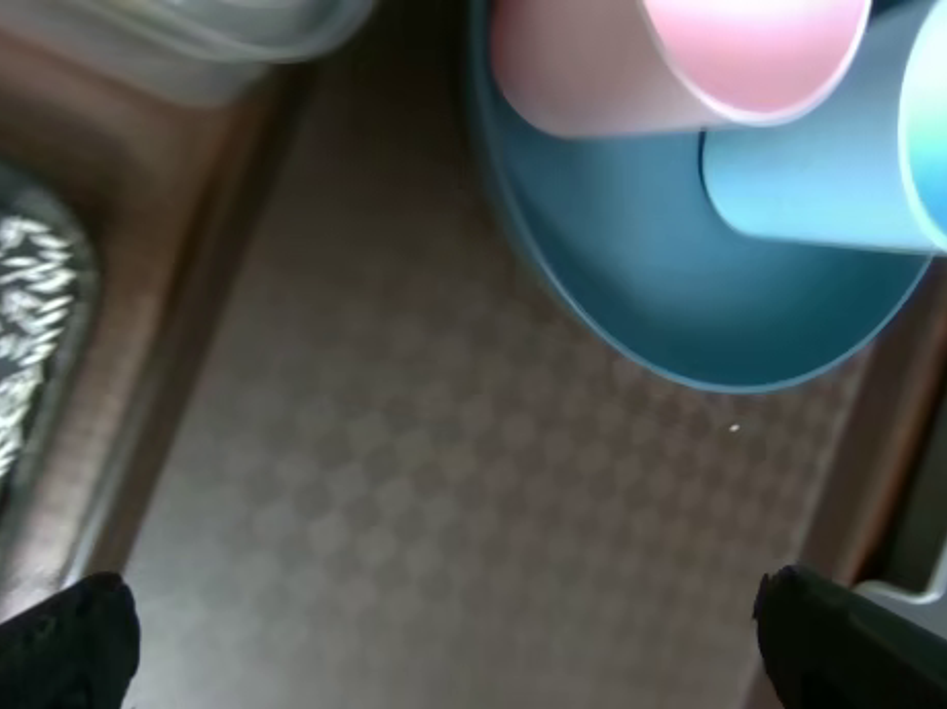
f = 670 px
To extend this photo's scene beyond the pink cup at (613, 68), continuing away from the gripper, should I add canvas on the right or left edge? right
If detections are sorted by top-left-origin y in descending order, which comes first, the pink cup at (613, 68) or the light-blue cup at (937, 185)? the light-blue cup
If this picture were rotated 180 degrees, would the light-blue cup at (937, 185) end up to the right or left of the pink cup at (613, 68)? left
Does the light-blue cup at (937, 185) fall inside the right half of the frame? yes
